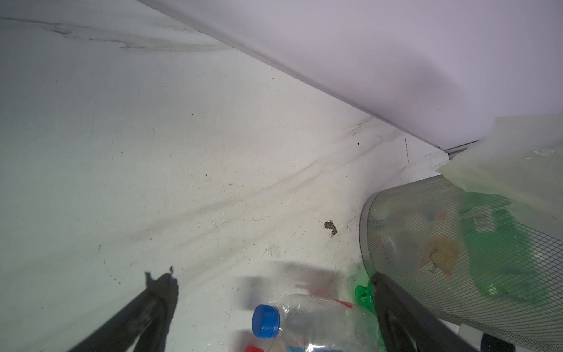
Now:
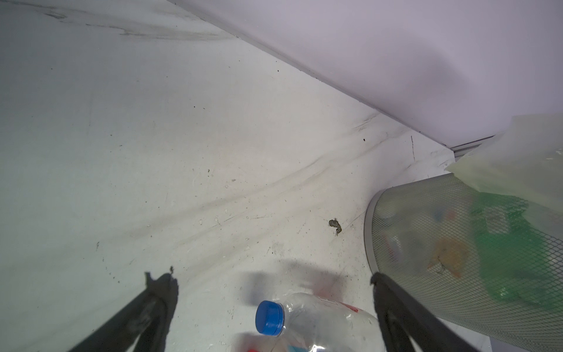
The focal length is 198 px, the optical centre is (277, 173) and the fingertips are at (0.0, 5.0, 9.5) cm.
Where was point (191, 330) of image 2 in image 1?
[190, 330]
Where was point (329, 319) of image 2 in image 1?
[325, 318]
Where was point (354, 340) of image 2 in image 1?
[350, 338]
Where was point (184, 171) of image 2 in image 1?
[183, 176]
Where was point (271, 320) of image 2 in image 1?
[266, 323]
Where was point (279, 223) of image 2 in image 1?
[275, 225]
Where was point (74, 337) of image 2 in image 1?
[75, 337]
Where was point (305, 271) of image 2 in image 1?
[301, 272]
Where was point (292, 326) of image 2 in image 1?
[288, 326]
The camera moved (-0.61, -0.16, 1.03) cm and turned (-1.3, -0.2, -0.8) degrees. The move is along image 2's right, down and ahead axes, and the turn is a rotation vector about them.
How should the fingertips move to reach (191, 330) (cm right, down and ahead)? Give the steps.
Same point in image 1: (190, 330)
Lens distortion: small
Without the rotation = (190, 330) rotated by (1.3, 0.2, 0.8) degrees = (190, 321)
Disparity in y = 321 - 330 = -9 px, too small to triangulate
Depth: about 21.5 cm
Right of the camera: about -9.3 cm
Down from the camera: about 16.0 cm
Offset = (right, down, depth) - fingertips = (-9.3, 16.0, 21.5) - (0.0, 5.0, 9.5) = (-9.3, 11.0, 12.0) cm
Would closing now pinch that exact spot? no
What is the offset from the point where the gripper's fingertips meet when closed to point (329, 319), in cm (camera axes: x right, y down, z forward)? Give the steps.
Same point in image 1: (325, 318)
Lens distortion: small
Without the rotation = (325, 318) rotated by (1.3, 0.2, 0.8) degrees = (323, 312)
Disparity in y = 312 - 319 = -7 px, too small to triangulate
Depth: about 23.8 cm
Right of the camera: about 6.3 cm
Down from the camera: about 16.5 cm
Offset = (right, down, depth) - fingertips = (6.3, 16.5, 23.8) - (0.0, 5.0, 9.5) = (6.3, 11.5, 14.3) cm
Would closing now pinch that exact spot? no
